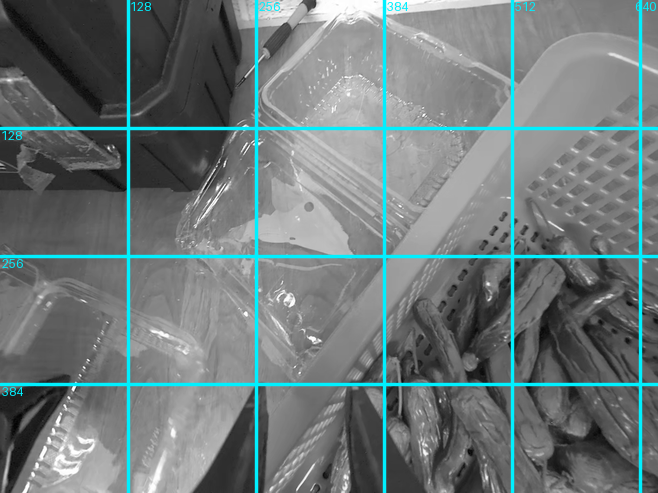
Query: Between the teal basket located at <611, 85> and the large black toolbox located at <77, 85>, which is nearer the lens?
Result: The large black toolbox is closer to the camera.
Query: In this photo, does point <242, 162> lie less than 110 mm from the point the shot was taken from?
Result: no
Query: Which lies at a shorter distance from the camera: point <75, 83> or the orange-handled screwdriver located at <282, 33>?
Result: That would be point <75, 83>.
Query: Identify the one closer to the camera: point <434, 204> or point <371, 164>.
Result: Point <434, 204> is closest.
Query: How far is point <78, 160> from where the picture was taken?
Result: 182 mm, roughly.
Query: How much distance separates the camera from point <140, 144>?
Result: Roughly 182 mm from the viewpoint.
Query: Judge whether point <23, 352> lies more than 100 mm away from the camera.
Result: yes
